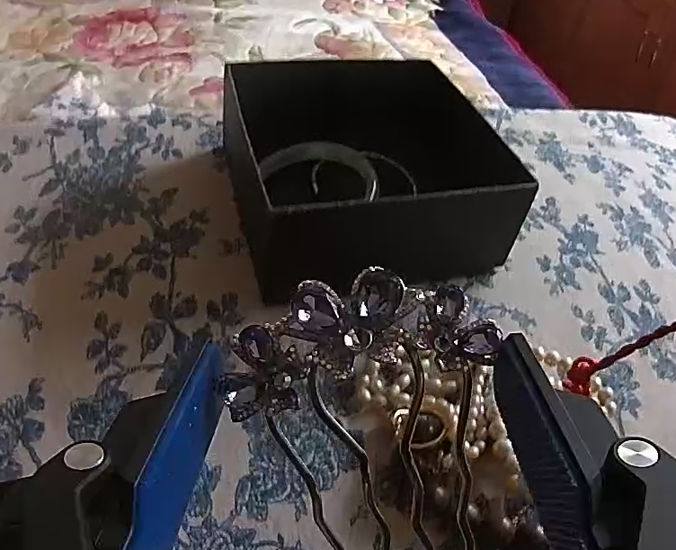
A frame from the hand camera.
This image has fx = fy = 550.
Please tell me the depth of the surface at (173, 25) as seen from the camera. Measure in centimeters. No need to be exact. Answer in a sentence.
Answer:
The distance from the camera to the surface at (173, 25) is 108 centimeters.
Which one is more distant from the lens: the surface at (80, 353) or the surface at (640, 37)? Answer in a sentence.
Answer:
For the surface at (80, 353) versus the surface at (640, 37), the deeper object is the surface at (640, 37).
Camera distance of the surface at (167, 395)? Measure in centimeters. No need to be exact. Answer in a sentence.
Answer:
Measured from the camera, the surface at (167, 395) is 10 centimeters away.
